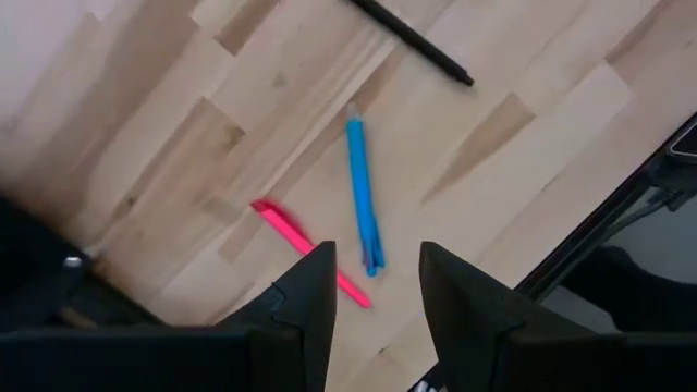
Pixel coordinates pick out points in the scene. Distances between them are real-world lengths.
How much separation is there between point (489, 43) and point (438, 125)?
76mm

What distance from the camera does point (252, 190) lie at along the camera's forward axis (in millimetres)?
294

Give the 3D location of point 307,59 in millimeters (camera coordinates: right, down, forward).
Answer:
(-34, -109, 275)

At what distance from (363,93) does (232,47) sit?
0.349 feet

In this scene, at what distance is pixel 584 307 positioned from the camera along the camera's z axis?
34.0 centimetres

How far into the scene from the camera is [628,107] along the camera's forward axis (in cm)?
30.1

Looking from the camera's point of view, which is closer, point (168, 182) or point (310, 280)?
point (310, 280)

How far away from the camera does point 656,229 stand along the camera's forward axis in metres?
0.304

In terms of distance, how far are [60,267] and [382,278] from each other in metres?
0.264

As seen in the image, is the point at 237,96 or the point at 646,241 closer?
the point at 237,96

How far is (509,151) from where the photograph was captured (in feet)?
0.993

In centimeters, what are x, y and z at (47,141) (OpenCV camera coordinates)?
(-23.8, -4.6, 27.3)

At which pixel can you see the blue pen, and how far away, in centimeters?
(363,196), 29.2 centimeters

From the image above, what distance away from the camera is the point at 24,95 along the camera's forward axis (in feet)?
0.871

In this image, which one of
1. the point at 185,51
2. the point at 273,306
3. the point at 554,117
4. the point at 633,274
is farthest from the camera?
the point at 633,274

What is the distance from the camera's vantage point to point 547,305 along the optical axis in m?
0.336

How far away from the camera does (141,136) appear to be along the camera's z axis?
278mm

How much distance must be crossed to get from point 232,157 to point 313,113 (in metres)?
0.075
